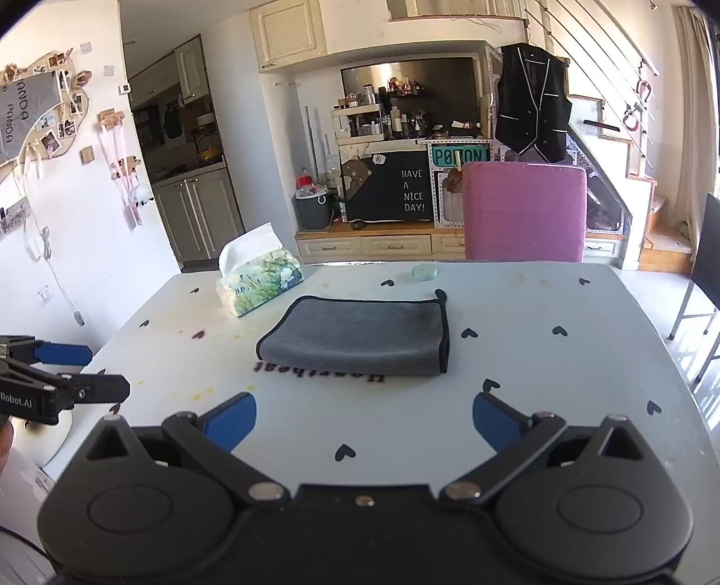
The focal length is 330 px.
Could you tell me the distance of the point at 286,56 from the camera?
1.60 meters

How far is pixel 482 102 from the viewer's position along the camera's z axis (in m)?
1.89

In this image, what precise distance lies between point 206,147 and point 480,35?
211.6cm

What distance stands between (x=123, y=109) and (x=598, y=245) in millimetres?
2839

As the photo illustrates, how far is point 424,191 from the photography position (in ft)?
6.82

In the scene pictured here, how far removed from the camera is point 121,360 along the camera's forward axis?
23.21 inches

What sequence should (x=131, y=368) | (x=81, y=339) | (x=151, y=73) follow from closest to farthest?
(x=131, y=368)
(x=81, y=339)
(x=151, y=73)

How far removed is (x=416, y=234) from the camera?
86.42 inches

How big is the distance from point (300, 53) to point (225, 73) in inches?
23.12

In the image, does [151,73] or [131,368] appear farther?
[151,73]

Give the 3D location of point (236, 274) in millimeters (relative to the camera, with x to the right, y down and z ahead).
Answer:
(-269, -78, 652)

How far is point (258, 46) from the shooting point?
5.155ft

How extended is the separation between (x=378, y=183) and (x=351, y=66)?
953mm

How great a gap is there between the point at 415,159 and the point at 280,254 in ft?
5.22

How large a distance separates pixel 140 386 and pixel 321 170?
2381 millimetres

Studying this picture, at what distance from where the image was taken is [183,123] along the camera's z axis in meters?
2.44

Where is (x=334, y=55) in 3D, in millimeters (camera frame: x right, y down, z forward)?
(-201, -1591, 1618)

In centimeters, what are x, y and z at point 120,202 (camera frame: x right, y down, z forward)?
(-99.1, -44.0, 102.6)

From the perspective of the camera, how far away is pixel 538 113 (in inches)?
58.01

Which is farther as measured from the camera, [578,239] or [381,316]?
[578,239]

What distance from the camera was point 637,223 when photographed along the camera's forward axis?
171.0 centimetres

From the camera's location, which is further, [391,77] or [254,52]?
[391,77]

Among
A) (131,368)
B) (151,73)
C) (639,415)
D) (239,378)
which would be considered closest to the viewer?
(639,415)
